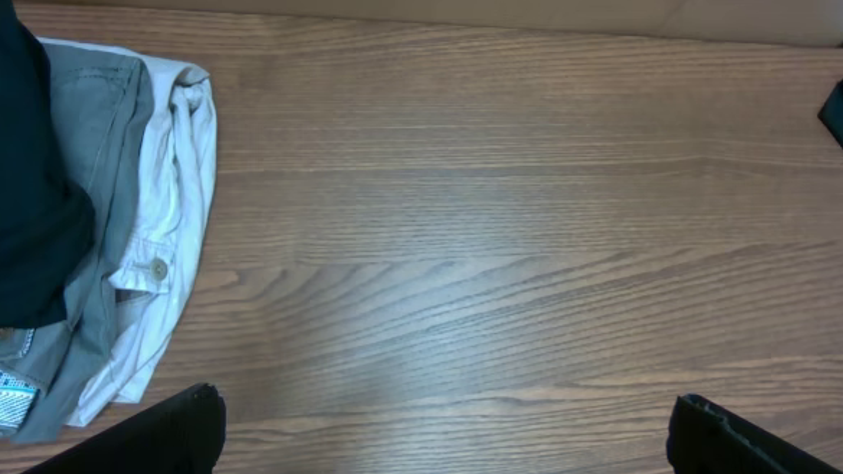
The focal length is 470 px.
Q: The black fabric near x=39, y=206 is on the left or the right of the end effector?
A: left
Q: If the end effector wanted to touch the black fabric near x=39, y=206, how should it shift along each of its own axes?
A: left 23.1cm / down 2.3cm / forward 17.3cm
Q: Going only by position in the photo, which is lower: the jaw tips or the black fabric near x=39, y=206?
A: the jaw tips
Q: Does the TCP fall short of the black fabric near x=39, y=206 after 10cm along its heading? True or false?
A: true
